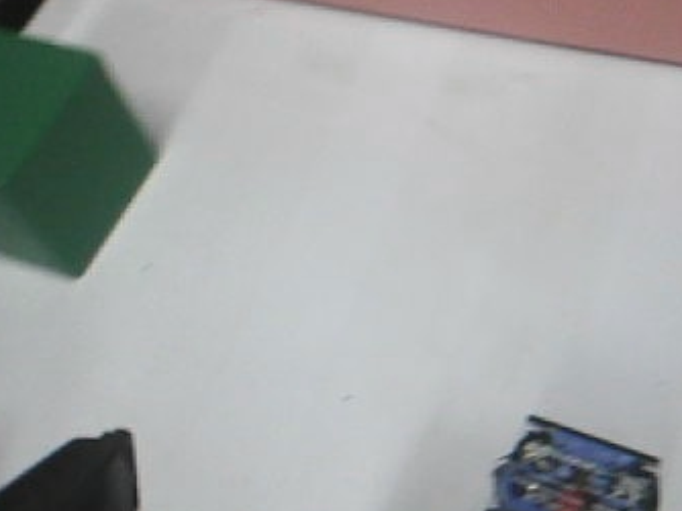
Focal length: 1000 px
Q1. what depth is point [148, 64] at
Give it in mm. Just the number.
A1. 346

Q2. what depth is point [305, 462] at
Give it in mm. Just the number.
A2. 259

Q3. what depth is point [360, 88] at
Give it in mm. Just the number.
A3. 320

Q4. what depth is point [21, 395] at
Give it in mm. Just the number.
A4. 289

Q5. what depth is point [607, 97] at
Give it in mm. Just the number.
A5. 295

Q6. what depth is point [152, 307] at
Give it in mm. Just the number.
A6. 295

